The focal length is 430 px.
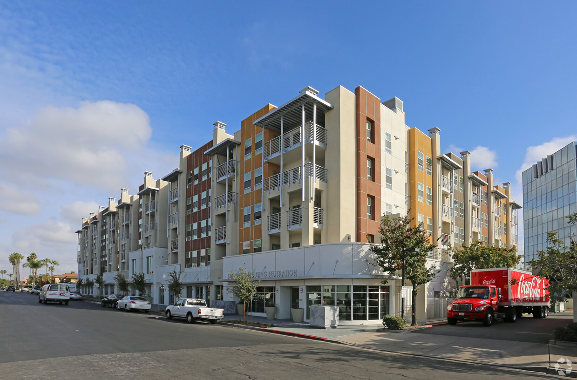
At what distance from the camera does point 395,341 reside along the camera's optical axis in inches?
770

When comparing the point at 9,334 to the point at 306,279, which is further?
the point at 306,279

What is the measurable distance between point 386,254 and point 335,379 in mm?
15905

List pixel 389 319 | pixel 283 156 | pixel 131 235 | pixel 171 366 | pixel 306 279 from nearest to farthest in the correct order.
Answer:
pixel 171 366 → pixel 389 319 → pixel 306 279 → pixel 283 156 → pixel 131 235

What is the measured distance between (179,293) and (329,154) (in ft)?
73.8

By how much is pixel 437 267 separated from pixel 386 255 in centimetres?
944

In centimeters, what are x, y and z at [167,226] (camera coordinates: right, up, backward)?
(-1504, -456, -5341)

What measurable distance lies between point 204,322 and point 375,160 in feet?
57.2

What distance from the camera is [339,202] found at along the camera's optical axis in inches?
1179

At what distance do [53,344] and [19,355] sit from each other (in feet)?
7.53

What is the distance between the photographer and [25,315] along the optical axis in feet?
98.3

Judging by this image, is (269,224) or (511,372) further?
(269,224)

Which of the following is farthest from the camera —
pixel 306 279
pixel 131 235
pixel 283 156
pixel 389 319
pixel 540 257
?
pixel 131 235

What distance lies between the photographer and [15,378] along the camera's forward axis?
34.2ft

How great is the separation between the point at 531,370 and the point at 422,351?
4.16m

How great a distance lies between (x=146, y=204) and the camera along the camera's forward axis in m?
61.6

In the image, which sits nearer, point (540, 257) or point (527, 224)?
point (540, 257)

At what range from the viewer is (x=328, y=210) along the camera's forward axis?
3075 centimetres

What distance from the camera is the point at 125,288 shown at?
54.0 m

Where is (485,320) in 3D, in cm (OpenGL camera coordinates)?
(1174, -774, -2545)

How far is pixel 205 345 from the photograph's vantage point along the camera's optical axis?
16516mm

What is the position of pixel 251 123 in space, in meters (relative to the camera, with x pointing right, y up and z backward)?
(-3.41, 6.07, -39.19)

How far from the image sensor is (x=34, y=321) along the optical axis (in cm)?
2506
